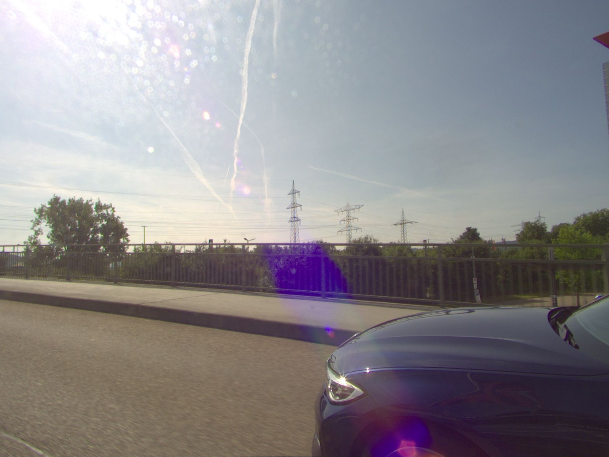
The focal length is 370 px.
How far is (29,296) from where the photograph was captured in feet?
28.0

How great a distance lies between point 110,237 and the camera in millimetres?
65009

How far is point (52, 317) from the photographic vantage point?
6940 mm

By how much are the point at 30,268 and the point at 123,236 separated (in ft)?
186

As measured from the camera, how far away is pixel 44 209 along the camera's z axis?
64.7 meters

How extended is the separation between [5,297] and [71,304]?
279 cm

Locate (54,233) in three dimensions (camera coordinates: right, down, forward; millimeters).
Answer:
(-43452, 819, 62412)

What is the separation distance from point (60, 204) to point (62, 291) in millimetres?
62806

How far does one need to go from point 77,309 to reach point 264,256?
4270 millimetres

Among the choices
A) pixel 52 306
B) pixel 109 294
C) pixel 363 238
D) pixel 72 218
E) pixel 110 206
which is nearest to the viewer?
pixel 52 306

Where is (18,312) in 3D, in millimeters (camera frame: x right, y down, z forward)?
(-5906, 1671, 7347)

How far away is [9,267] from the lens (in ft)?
46.8

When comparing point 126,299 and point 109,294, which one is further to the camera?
point 109,294

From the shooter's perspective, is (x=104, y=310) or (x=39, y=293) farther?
(x=39, y=293)

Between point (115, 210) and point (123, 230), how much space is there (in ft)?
15.5

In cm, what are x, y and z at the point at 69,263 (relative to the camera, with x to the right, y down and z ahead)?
(-830, 118, 1267)

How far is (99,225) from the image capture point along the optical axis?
66100 mm

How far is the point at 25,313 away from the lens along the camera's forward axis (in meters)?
7.29

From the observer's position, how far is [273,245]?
361 inches

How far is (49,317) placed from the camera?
691cm

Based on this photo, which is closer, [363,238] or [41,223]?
[363,238]

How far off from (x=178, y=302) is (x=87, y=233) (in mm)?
64148

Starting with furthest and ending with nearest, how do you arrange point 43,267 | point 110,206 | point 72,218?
point 110,206 → point 72,218 → point 43,267
